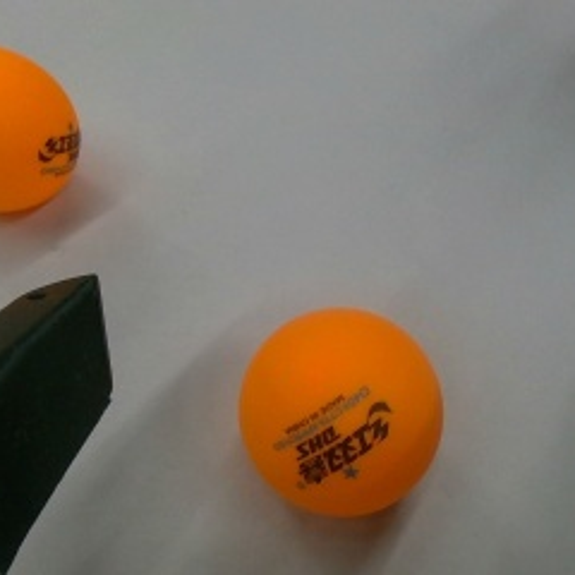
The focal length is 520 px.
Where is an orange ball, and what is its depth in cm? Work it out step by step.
Pixel: (341, 394)
Edges: (341, 310), (341, 516)
Apparent span = 516 - 310 = 206 px
True span ~ 3.7 cm
Depth = focal length * true span / apparent span = 520 * 3.7 / 206 = 9.3 cm
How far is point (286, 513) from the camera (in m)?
0.111
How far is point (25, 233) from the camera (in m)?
0.139
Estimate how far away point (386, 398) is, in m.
0.087
